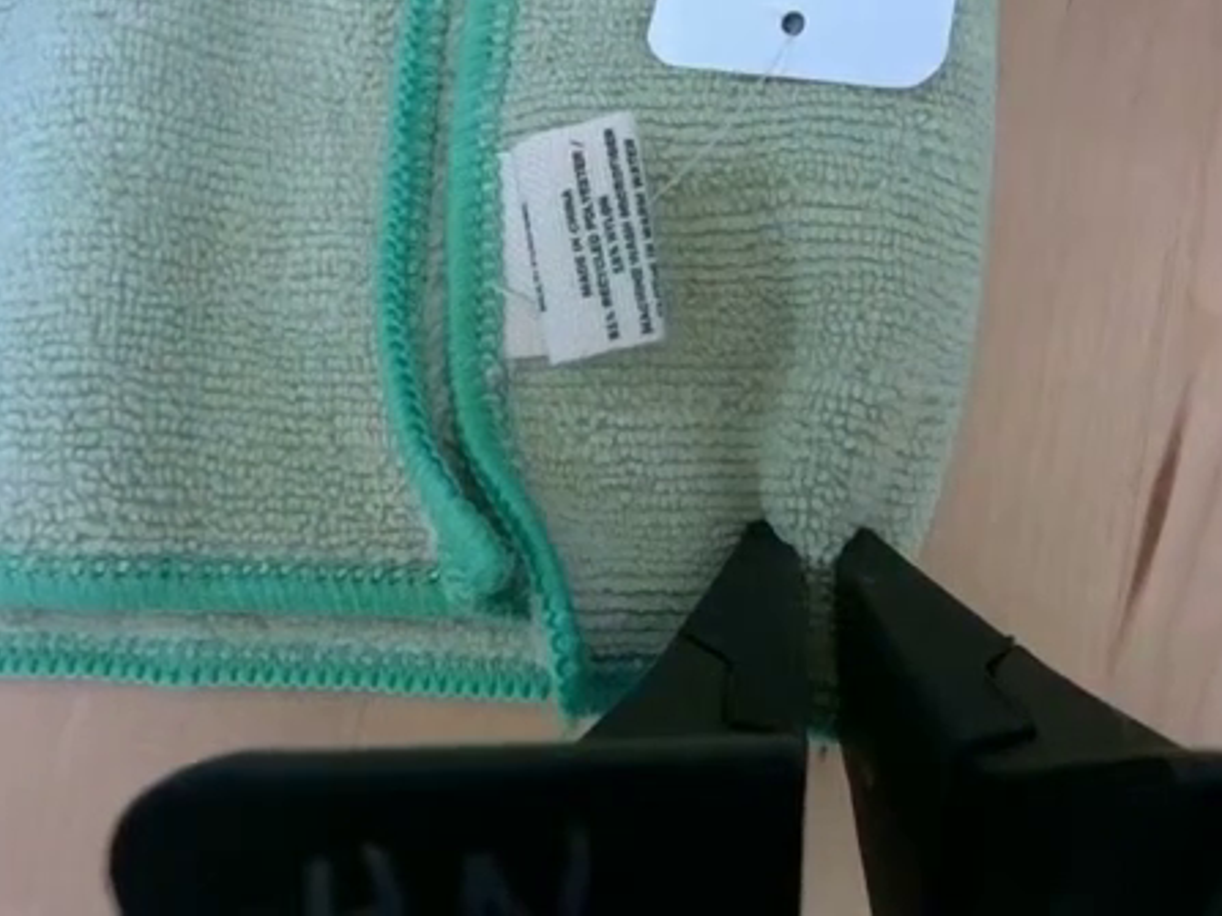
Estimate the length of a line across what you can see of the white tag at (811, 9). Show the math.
True size ≈ 3.7 cm
Opposite edges: (654, 9), (952, 9)
Size in the image = 952 − 654 = 298 px
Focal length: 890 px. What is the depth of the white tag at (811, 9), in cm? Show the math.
Distance from the camera = focal length × true size ÷ size in the image = 890 × 3.7 ÷ 298 = 11.1 cm
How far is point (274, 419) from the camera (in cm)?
10.9
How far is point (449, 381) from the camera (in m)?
0.11
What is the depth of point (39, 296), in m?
0.11
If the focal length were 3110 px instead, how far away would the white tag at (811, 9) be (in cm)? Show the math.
Distance from the camera = focal length × true size ÷ size in the image = 3110 × 3.7 ÷ 298 = 38.6 cm
